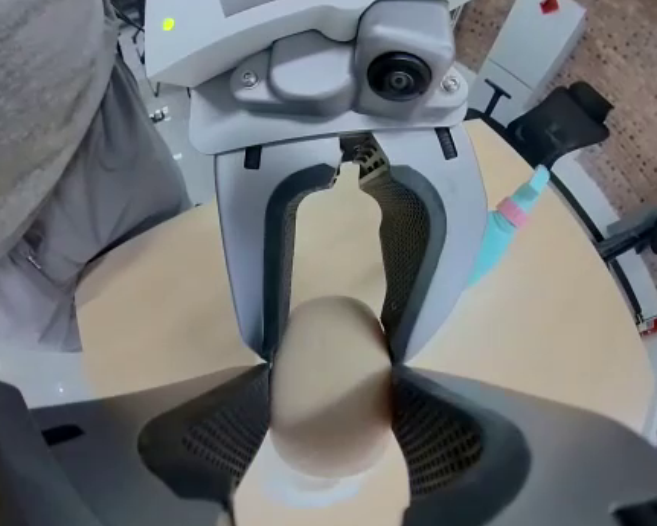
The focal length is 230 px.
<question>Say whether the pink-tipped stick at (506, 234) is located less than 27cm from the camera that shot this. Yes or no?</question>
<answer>Yes</answer>
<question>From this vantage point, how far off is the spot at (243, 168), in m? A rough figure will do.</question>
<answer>The spot at (243, 168) sits about 0.09m away.</answer>
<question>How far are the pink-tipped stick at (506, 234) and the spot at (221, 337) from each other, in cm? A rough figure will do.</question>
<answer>Straight line: 33cm.</answer>
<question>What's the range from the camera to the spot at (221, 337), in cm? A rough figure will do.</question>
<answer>Its depth is about 26cm.</answer>
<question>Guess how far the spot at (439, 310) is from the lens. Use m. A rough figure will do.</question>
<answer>About 0.11m.</answer>
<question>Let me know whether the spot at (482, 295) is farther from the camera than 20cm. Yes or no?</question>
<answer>Yes</answer>
